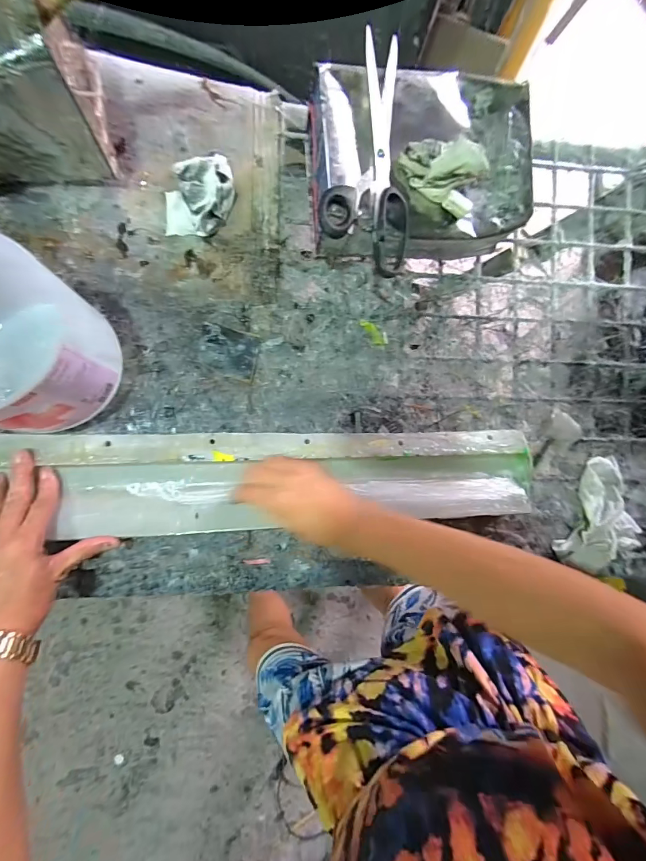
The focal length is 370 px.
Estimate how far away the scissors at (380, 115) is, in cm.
38.2
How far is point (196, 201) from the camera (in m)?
0.419
